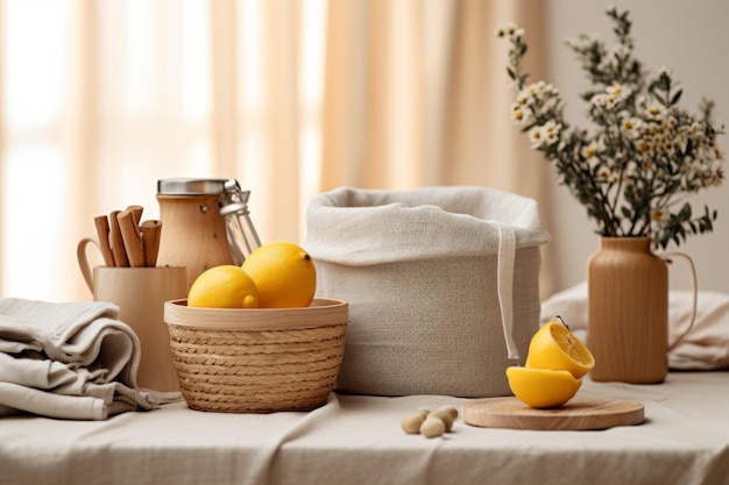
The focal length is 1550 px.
1. How long is the wicker basket at its longest point?
0.16 metres
2. Please work out how wide the wooden vase is.
0.09 metres
3. The length of the wooden vase is what?
0.16 metres
4. Grasp planning: width of the linen fabric bag?
0.23 metres
5. Q: distance between the linen fabric bag seen at (429,286) and the lemon seen at (542,386)?
0.19 metres
